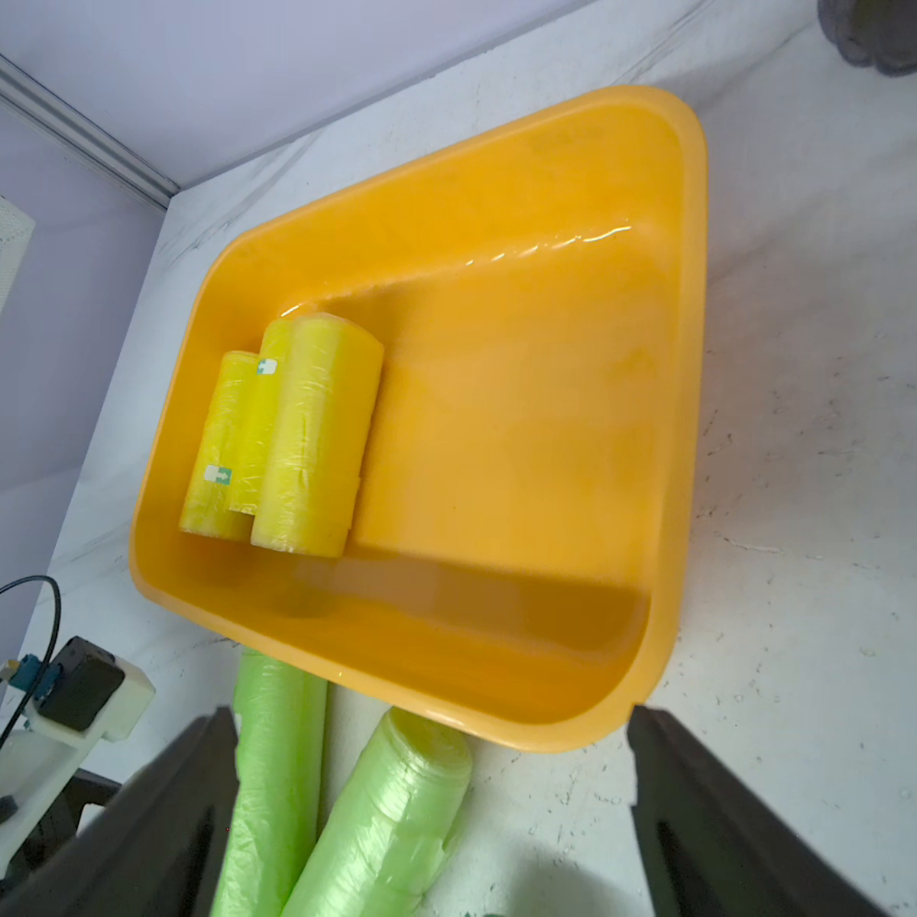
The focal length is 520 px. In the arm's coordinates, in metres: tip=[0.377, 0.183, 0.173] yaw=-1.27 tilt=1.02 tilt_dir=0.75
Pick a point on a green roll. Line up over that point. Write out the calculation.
Green roll: at (385, 845)
Where the gripper would land: (591, 721)
Gap right in the picture ≈ -0.100 m
Gap up in the picture ≈ -0.046 m
Picture right, in the arm's axes = (cos(yaw), sin(yaw)) = (cos(-1.27), sin(-1.27)) = (0.296, -0.955)
Picture up, in the arm's axes = (-sin(yaw), cos(yaw)) = (0.955, 0.296)
Move = gap right · picture right + gap up · picture up = -0.100 · (0.296, -0.955) + (-0.046) · (0.955, 0.296) = (-0.074, 0.082) m
New position = tip + move = (0.377, 0.183) + (-0.074, 0.082) = (0.303, 0.265) m
Distance to move = √((-0.074)² + 0.082²) = 0.110 m
Already lined up (within 0.02 m)? 0.110 ≥ 0.02, so no
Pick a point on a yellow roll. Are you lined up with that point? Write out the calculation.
Yellow roll: at (335, 358)
Where the gripper would land: (591, 721)
Gap right in the picture ≈ -0.139 m
Gap up in the picture ≈ 0.180 m
Picture right, in the arm's axes = (cos(yaw), sin(yaw)) = (cos(-1.27), sin(-1.27)) = (0.296, -0.955)
Picture up, in the arm's axes = (-sin(yaw), cos(yaw)) = (0.955, 0.296)
Move = gap right · picture right + gap up · picture up = -0.139 · (0.296, -0.955) + 0.180 · (0.955, 0.296) = (0.131, 0.186) m
New position = tip + move = (0.377, 0.183) + (0.131, 0.186) = (0.508, 0.369) m
Distance to move = √(0.131² + 0.186²) = 0.228 m
Lined up (within 0.02 m)? 0.228 ≥ 0.02, so no
